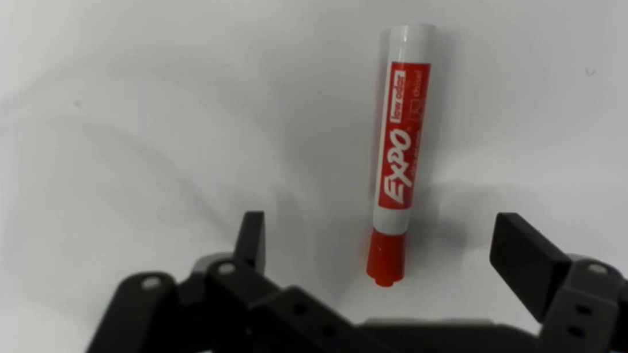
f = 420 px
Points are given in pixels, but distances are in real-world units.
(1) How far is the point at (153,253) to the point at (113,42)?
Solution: Around 4.0 inches
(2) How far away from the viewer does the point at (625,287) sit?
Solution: Around 4.6 inches
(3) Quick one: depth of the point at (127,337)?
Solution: Around 3.4 inches
